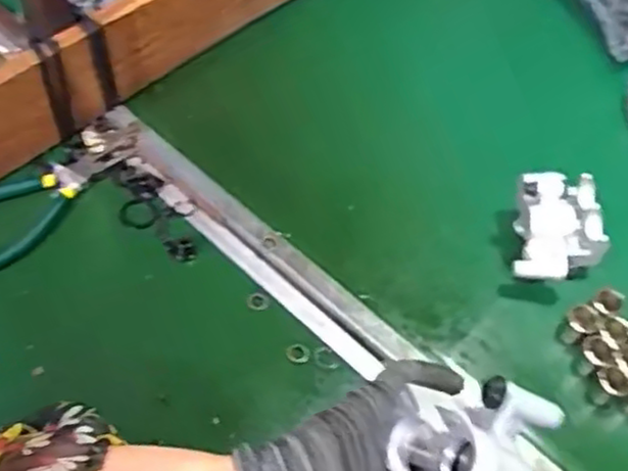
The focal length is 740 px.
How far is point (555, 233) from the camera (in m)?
0.581
